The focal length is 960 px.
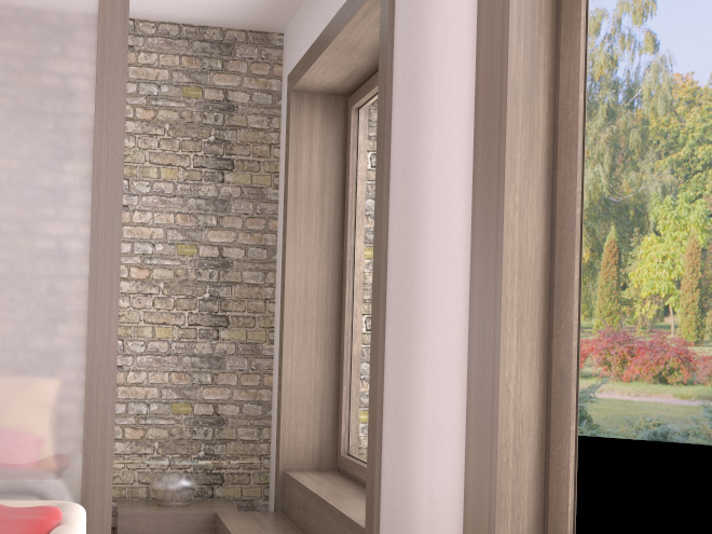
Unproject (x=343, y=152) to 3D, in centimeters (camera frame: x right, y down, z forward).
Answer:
(-8, -69, 586)

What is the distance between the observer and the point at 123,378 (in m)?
5.84

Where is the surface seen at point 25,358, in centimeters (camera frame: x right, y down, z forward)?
(-107, 30, 302)

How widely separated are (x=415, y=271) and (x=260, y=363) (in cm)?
274

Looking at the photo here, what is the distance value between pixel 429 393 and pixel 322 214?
8.54ft

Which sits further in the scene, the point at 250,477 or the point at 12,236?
the point at 250,477

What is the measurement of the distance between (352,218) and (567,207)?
234 cm

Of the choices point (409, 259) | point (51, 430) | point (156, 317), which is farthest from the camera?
point (156, 317)

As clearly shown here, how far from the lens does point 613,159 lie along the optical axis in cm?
344

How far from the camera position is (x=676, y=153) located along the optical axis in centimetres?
332

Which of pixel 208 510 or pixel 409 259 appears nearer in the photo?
pixel 409 259

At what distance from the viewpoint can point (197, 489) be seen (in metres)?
5.70

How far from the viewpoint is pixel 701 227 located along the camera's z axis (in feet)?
10.7

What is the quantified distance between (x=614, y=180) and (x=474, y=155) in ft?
1.72

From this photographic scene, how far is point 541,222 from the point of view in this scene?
3464mm

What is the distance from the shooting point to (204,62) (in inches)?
241

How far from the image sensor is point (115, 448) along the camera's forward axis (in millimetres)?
5795

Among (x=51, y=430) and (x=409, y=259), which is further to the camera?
(x=409, y=259)

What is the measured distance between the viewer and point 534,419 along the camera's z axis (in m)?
3.40

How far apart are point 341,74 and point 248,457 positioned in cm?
244

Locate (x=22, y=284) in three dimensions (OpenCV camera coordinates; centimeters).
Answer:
(-108, 5, 304)

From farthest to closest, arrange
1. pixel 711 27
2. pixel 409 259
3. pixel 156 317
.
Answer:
pixel 156 317 > pixel 409 259 > pixel 711 27

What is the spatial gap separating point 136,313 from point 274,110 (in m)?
1.58
